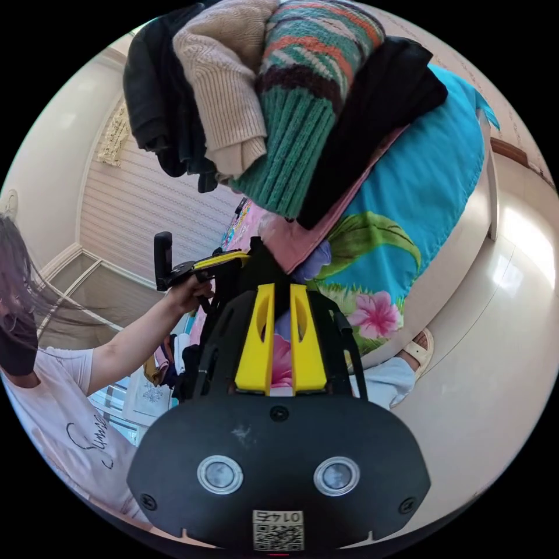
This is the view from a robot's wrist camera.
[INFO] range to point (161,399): 114.1 cm
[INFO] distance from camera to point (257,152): 9.6 cm
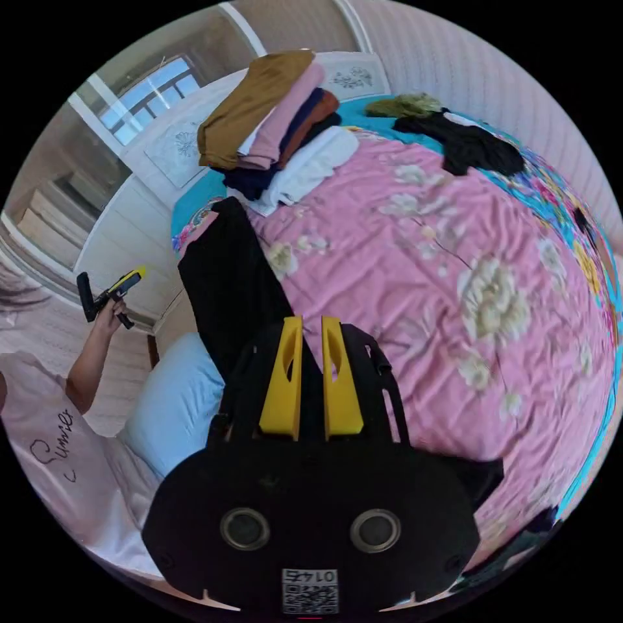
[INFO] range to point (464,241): 28.1 cm
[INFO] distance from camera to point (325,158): 39.1 cm
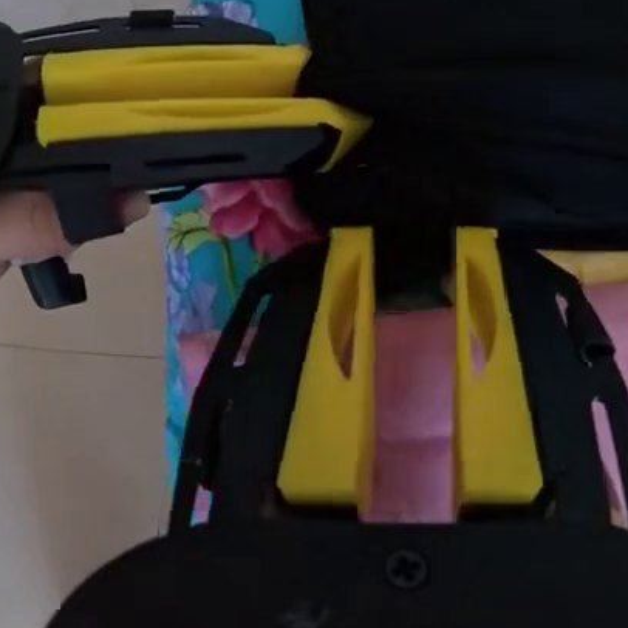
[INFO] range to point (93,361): 104.5 cm
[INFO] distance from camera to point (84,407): 104.4 cm
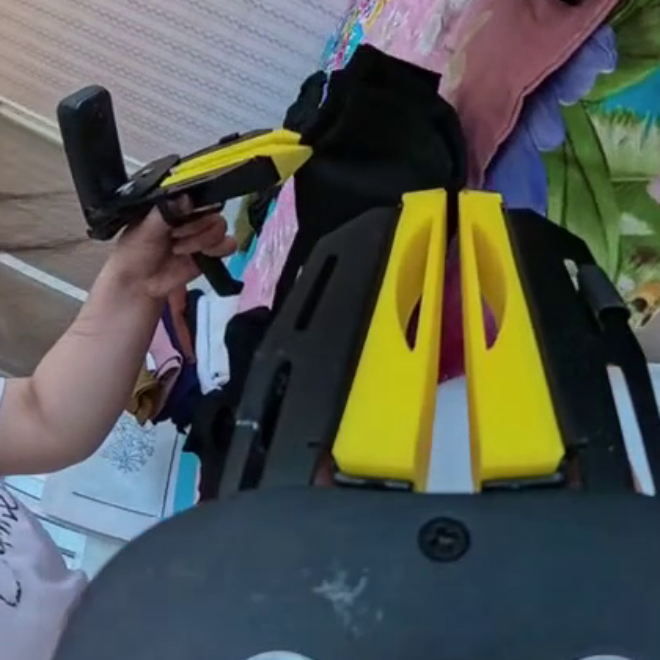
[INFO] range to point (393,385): 7.5 cm
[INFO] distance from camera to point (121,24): 193.3 cm
